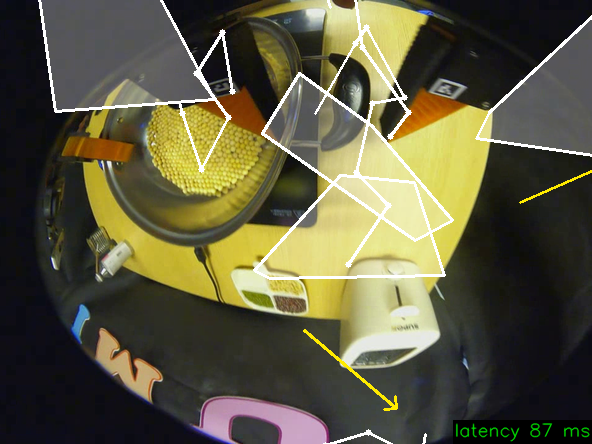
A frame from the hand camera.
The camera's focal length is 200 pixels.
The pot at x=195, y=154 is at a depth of 7.6 inches.
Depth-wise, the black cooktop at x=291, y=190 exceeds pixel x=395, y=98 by 5.2 inches.
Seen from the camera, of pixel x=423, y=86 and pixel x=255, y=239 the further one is pixel x=255, y=239.
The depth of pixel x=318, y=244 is 12.2 inches.
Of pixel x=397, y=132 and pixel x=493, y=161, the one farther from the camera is pixel x=493, y=161.
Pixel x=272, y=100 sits 4.2 inches from the camera.
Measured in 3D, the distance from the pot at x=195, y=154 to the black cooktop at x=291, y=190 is 4.9 inches.
